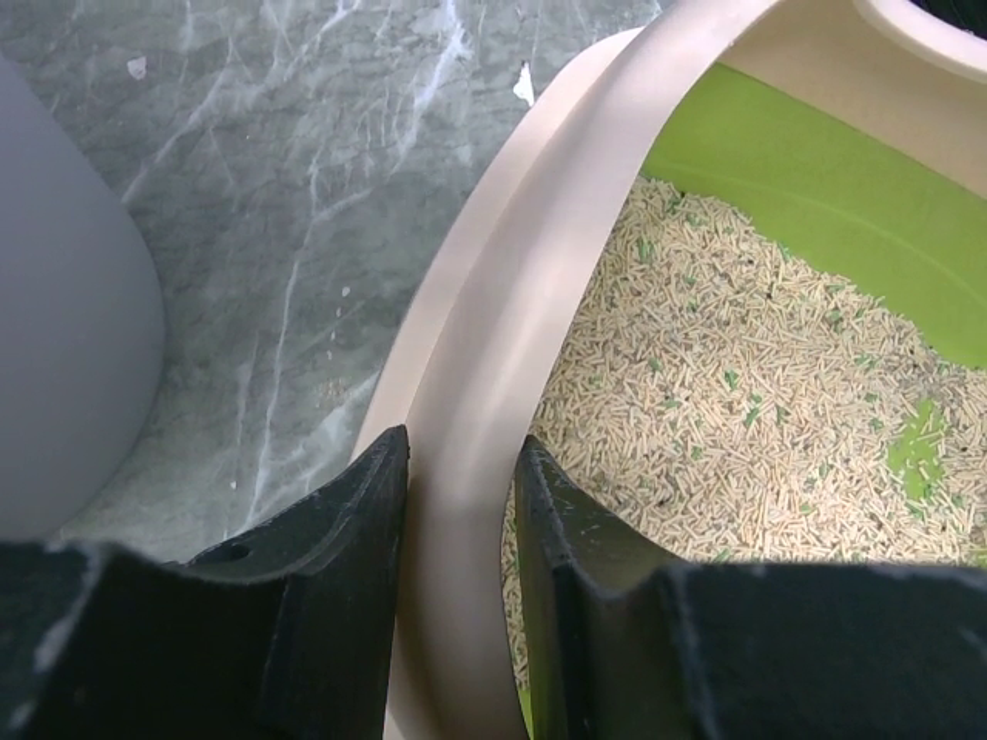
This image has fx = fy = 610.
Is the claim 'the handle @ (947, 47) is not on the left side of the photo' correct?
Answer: Yes
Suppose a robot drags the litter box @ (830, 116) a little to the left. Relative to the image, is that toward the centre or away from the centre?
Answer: Toward the centre
